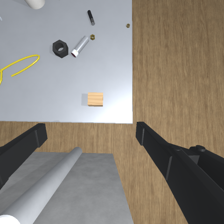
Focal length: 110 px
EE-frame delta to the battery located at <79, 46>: 0.05 m left / 0.14 m up / 0.25 m forward
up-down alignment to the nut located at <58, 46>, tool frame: 0.15 m up
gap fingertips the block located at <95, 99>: 0.18 m
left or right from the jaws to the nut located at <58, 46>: left
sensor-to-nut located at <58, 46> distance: 0.32 m
